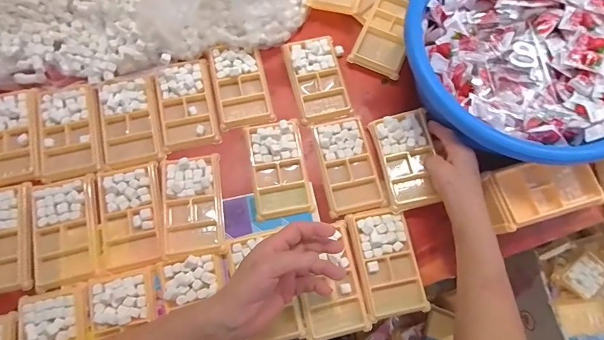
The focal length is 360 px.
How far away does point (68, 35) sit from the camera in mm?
547

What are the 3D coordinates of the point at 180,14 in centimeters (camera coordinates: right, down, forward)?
(-17.0, -21.8, 50.1)

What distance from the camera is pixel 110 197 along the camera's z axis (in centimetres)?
47.4

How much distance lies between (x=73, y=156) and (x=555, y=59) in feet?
2.17

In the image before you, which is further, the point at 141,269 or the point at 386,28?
the point at 386,28

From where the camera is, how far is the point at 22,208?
472 mm

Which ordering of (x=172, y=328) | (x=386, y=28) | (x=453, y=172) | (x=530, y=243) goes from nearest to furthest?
(x=172, y=328)
(x=453, y=172)
(x=530, y=243)
(x=386, y=28)

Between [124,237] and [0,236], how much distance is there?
0.512ft

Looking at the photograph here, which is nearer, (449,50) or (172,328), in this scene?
(172,328)

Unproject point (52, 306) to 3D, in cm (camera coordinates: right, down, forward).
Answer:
(-30.3, 16.6, 43.5)

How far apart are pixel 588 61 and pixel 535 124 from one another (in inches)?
4.03

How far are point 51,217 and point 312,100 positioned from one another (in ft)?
1.26

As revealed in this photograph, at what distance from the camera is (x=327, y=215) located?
1.633ft

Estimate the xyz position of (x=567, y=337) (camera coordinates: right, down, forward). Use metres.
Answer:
(0.427, 0.270, 0.577)

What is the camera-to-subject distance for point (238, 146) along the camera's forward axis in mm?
518

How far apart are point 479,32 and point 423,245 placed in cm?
30.2

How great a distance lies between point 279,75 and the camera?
22.20 inches

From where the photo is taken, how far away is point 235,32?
22.03 inches

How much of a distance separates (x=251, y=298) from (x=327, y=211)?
19.5 cm

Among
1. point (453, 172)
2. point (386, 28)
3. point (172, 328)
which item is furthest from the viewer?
point (386, 28)

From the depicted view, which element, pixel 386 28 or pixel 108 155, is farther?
pixel 386 28

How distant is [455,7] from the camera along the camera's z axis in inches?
19.64

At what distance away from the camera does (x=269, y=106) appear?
0.53m
